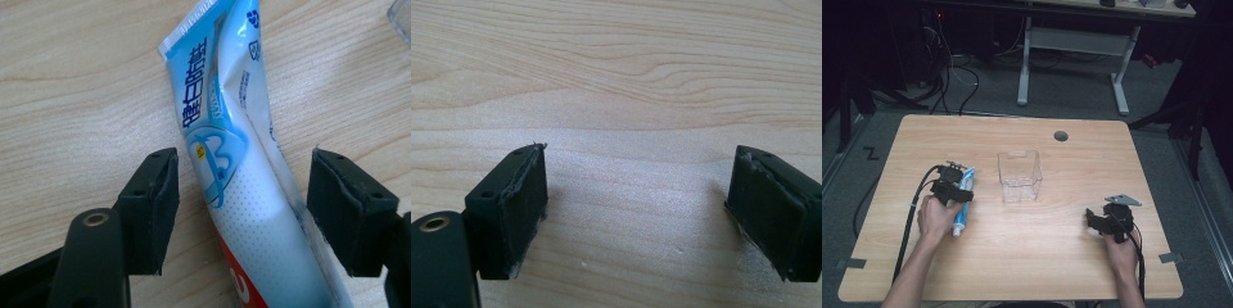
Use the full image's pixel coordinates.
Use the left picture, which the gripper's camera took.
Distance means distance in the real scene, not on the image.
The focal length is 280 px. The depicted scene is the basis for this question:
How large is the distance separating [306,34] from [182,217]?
0.108 m

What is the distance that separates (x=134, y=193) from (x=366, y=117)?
11.2 cm

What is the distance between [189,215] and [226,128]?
0.167 feet

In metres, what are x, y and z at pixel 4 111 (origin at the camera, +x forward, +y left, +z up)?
(0.137, 0.097, 0.021)

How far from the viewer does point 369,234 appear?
0.068 meters

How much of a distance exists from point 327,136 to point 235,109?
60 mm

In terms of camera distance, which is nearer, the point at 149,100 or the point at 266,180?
the point at 266,180

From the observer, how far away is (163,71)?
138 mm

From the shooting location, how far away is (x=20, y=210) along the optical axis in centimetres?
12.7

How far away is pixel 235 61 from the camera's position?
3.72 inches

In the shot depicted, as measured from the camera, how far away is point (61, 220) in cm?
12.5

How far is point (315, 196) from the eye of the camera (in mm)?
91

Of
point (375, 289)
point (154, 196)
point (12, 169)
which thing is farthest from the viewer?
point (12, 169)

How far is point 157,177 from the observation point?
0.079m

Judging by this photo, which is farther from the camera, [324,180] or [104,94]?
[104,94]

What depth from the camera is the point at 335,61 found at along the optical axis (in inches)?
5.27

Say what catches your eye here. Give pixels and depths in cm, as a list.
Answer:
- tube (234, 159): 8.6 cm

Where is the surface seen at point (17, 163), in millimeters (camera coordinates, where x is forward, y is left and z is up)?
(131, 86, -4)
